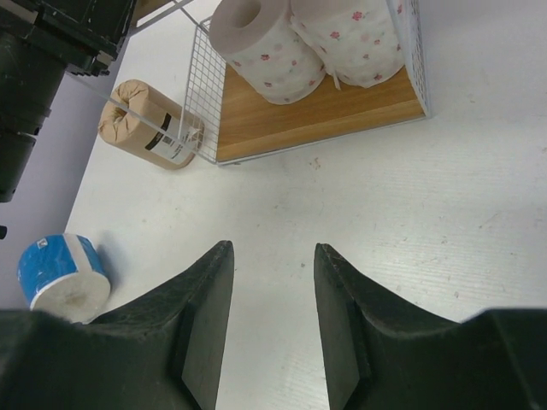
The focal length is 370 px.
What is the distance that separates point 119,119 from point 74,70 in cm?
27.3

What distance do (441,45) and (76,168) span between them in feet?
2.337

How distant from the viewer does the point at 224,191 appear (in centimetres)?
53.4

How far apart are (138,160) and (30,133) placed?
423mm

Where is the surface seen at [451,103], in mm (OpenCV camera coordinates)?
(193, -110, 395)

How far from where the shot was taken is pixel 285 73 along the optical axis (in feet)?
1.456

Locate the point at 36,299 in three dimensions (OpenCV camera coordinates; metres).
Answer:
(-0.330, 0.132, 0.518)

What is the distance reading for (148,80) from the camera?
723mm

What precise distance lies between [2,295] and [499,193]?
809mm

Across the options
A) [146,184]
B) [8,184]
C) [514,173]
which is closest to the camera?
[8,184]

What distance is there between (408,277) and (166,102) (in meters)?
0.398

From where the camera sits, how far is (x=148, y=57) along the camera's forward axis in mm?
748

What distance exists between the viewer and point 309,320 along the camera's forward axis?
409mm

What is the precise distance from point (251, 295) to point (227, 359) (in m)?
0.082

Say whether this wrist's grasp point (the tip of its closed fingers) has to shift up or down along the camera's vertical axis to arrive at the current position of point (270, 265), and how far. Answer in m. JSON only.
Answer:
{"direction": "down", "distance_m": 0.056}

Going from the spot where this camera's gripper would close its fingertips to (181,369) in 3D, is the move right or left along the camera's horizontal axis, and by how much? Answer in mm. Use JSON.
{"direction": "left", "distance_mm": 17}

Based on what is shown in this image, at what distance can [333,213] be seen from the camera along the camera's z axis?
43.3 centimetres

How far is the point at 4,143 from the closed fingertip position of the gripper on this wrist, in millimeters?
204

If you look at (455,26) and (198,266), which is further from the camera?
(455,26)

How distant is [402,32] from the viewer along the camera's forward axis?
0.339 m

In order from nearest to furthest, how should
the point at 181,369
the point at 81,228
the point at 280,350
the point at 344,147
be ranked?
1. the point at 181,369
2. the point at 280,350
3. the point at 344,147
4. the point at 81,228

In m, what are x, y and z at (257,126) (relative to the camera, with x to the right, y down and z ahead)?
(-0.022, -0.109, 0.516)

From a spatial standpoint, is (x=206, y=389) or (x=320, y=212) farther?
(x=320, y=212)

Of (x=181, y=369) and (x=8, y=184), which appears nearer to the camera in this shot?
(x=181, y=369)

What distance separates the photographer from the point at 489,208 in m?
0.347

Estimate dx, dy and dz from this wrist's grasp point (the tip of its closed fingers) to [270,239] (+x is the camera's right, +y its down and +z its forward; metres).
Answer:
(-0.003, 0.026, 0.319)

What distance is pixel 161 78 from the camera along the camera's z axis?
0.701 meters
